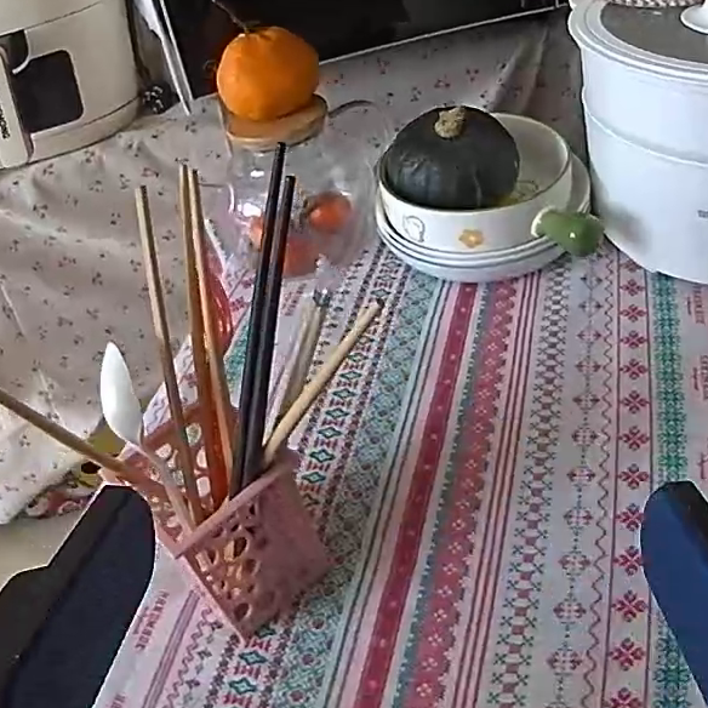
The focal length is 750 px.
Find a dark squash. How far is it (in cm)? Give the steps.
Pixel: (454, 158)
Opposite edges: (382, 158), (518, 158)
Span in the image = 518 - 382 = 136 px
Real span ≈ 10.2 cm
Depth = focal length * real span / span in the image = 750 * 10.2 / 136 = 56.2 cm
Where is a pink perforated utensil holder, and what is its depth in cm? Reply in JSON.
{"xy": [258, 552], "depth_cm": 35.0}
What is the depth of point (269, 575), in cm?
36.5
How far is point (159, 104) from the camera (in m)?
0.727
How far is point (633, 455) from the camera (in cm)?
42.3
